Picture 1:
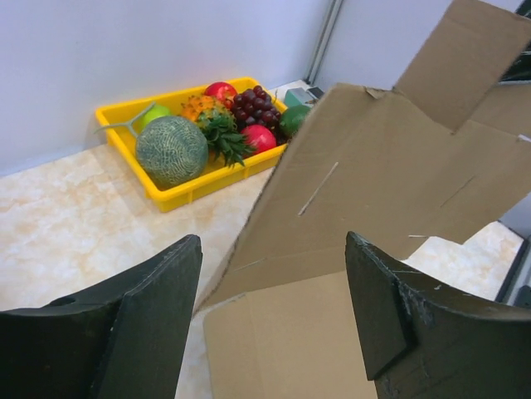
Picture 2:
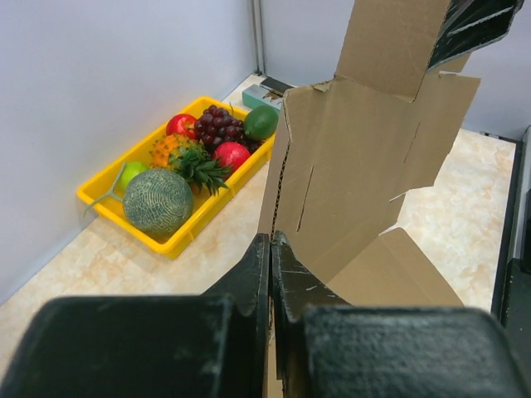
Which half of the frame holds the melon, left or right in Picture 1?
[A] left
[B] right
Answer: A
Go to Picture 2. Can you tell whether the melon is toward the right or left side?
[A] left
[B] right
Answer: A
